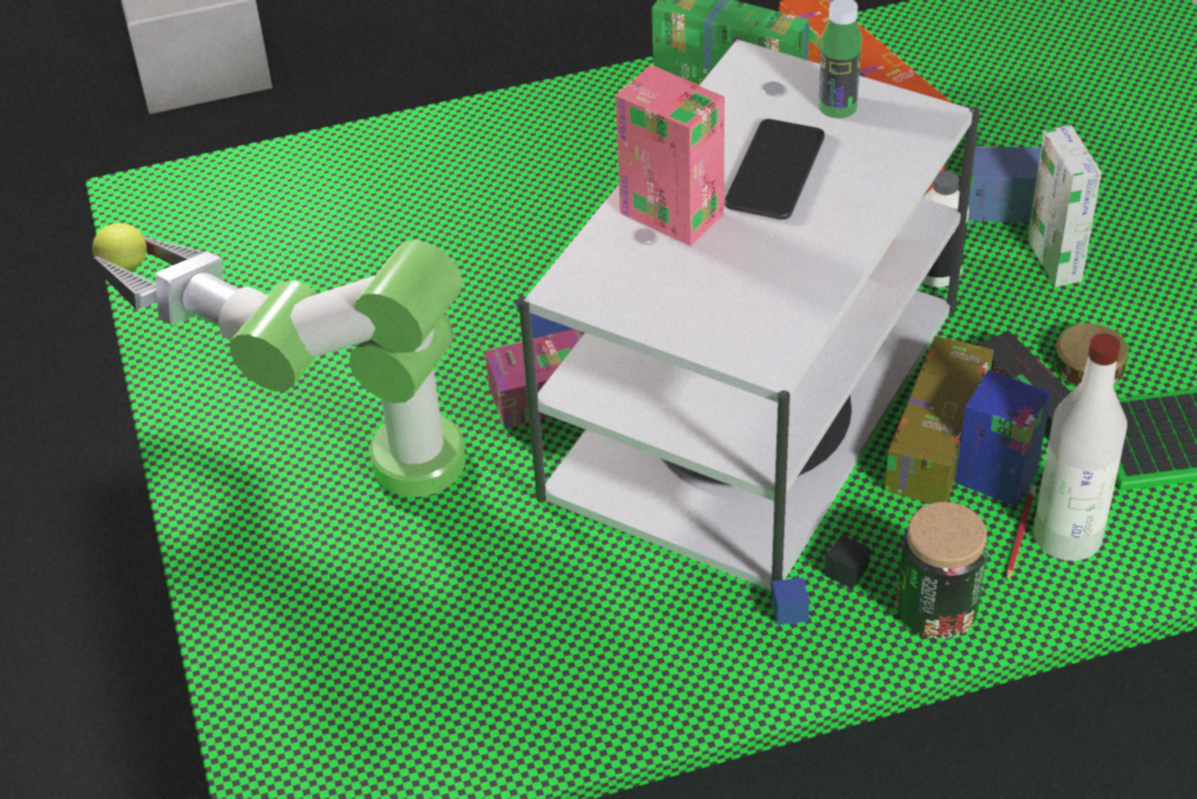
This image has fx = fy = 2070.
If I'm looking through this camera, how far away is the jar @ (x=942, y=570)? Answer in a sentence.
The camera is separated from the jar @ (x=942, y=570) by 7.0 feet.
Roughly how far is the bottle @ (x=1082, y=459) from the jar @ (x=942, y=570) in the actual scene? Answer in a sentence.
As the crow flies, the bottle @ (x=1082, y=459) to the jar @ (x=942, y=570) is 0.6 feet.
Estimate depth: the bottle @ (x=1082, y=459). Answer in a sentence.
The camera's distance to the bottle @ (x=1082, y=459) comes out to 7.1 feet.
